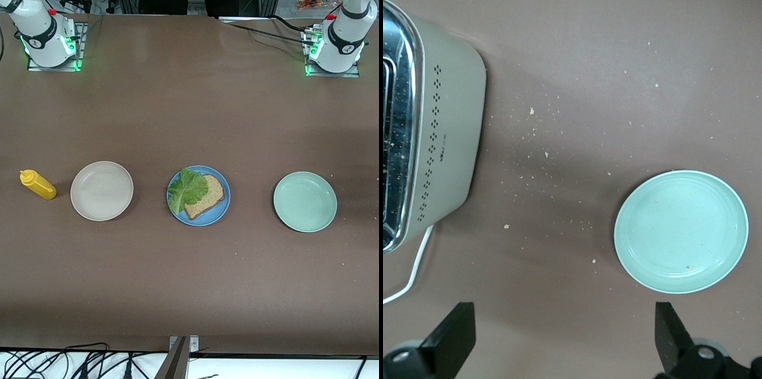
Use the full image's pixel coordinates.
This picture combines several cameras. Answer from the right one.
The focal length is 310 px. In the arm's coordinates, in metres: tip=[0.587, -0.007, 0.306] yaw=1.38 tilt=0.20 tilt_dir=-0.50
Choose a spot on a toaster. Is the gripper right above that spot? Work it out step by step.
Toaster: at (417, 158)
Where the gripper would land: (591, 176)
Error right in the image ≈ -0.160 m
Error up in the image ≈ 0.059 m
Image right, in the arm's axes = (cos(yaw), sin(yaw)) = (cos(1.38), sin(1.38)) = (0.190, 0.982)
Image up, in the arm's axes = (-sin(yaw), cos(yaw)) = (-0.982, 0.190)
Move = error right × image right + error up × image up = -0.160 × (0.190, 0.982) + 0.059 × (-0.982, 0.190) = (-0.088, -0.146) m
Target = tip + move = (0.587, -0.007) + (-0.088, -0.146) = (0.499, -0.153) m
Distance to move = √((-0.088)² + (-0.146)²) = 0.170 m
Lined up (within 0.02 m)? 0.170 ≥ 0.02, so no
